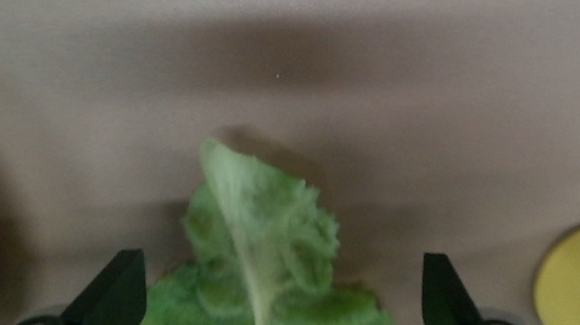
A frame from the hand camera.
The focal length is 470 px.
Only counting the approach direction, the leaf located at 257,298 is forward of the fingertip plane by 0.017 m.
The lateral and vertical move bringing the gripper in line with the leaf located at 257,298 is 0.013 m left and 0.022 m down.
